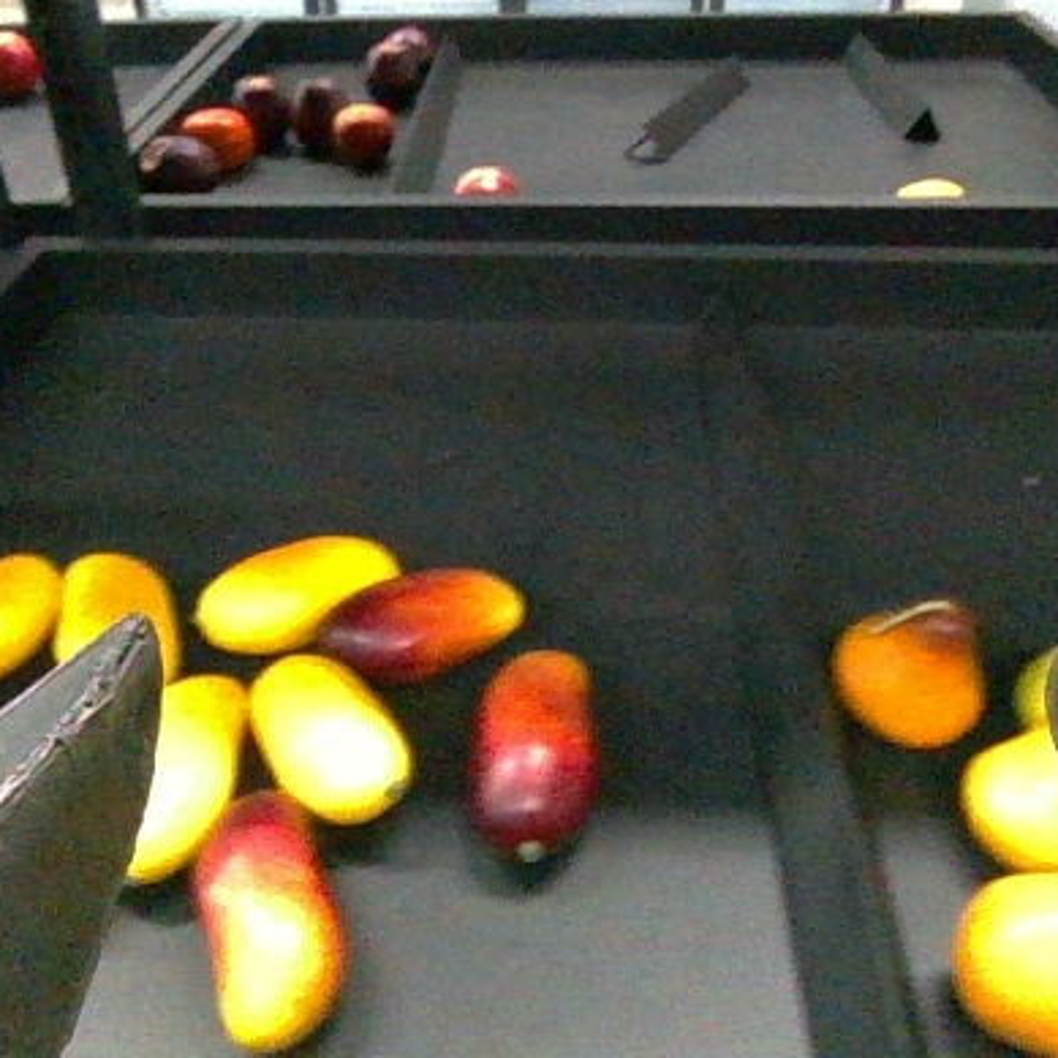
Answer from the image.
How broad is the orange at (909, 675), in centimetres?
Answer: 7.5 cm.
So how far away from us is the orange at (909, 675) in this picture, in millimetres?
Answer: 553 mm.
